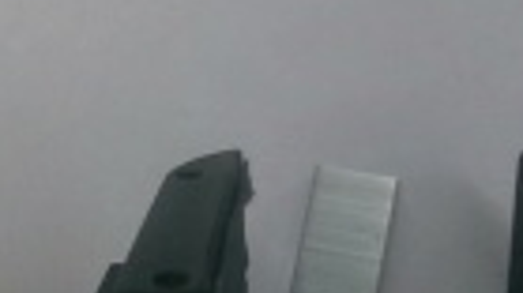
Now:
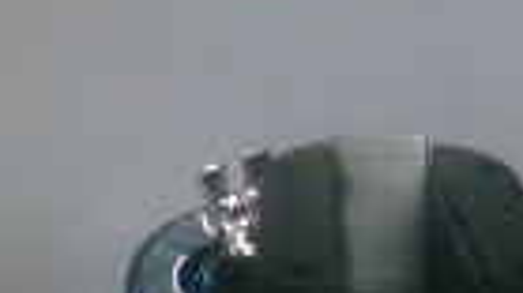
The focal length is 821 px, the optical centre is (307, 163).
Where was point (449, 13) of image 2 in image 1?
out of view
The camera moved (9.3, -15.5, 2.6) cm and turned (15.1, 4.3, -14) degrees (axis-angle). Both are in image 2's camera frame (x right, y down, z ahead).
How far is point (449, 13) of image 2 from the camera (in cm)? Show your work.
Same point in image 1: out of view, so can't triangulate
Estimated depth ~ 21.6 cm
